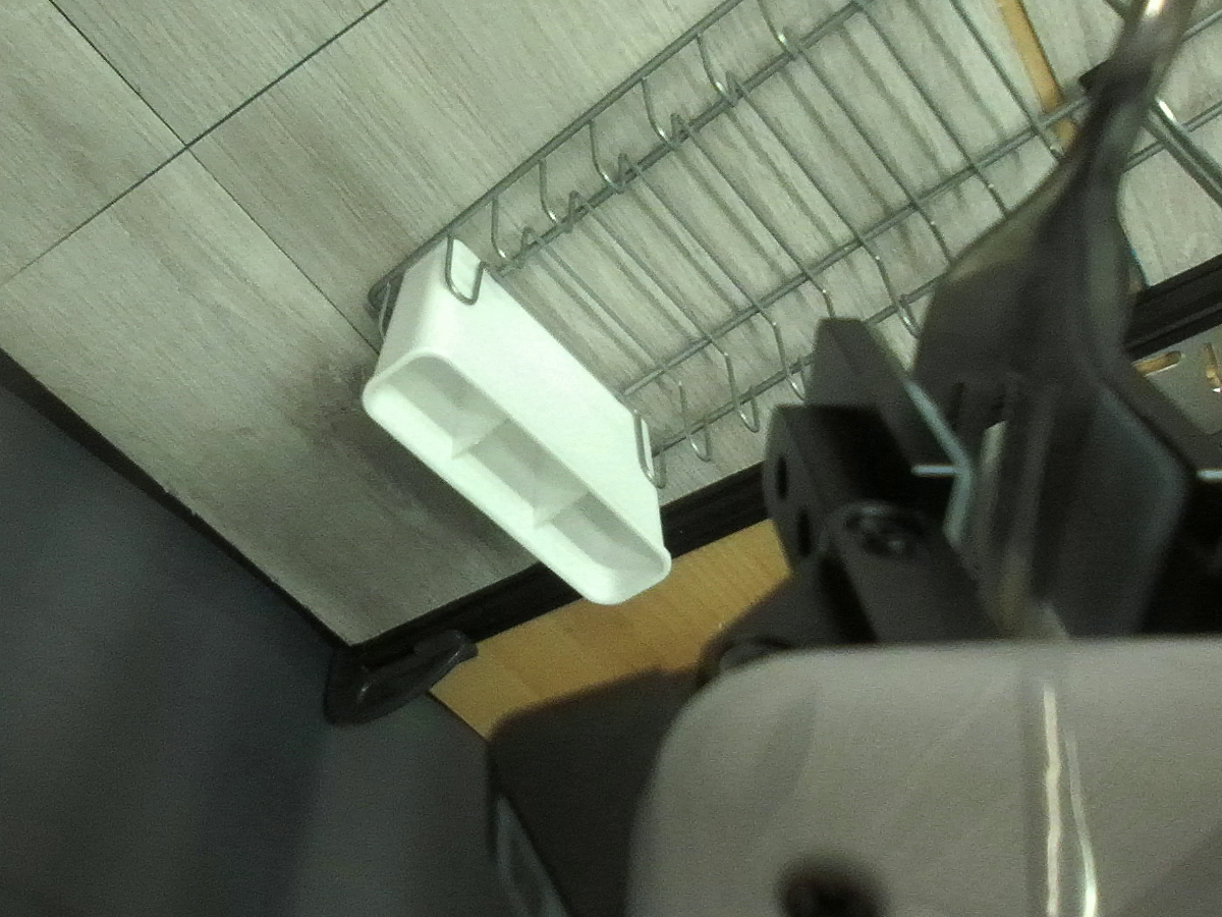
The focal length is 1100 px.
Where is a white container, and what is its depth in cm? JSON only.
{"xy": [480, 394], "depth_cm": 43.0}
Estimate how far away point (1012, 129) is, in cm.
45.3
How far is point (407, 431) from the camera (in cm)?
43.8
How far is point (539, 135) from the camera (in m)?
0.466
